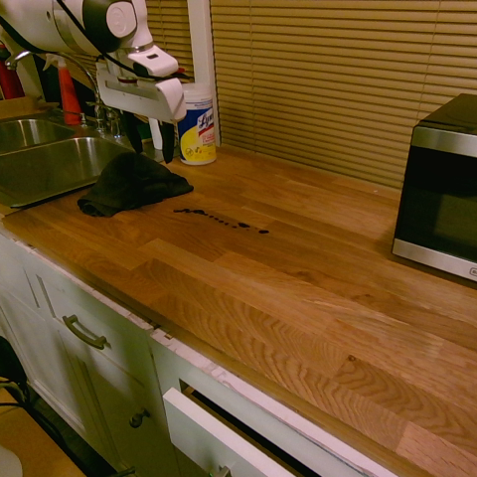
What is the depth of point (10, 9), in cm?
54.6
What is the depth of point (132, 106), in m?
0.74
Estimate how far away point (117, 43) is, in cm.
58.2
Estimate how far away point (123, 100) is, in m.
0.74
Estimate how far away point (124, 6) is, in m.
0.58
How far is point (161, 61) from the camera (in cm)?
66.3
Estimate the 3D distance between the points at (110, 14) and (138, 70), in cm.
10.7
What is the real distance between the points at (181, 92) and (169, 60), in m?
0.06
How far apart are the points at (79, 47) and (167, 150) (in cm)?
23.5
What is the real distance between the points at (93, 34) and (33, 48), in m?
0.12
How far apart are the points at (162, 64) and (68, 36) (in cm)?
14.6
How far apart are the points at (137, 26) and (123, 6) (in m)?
0.04
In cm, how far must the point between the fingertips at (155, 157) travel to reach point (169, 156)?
5.2
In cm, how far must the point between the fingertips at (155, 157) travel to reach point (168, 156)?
5.3
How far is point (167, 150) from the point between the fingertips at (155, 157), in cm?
6.1
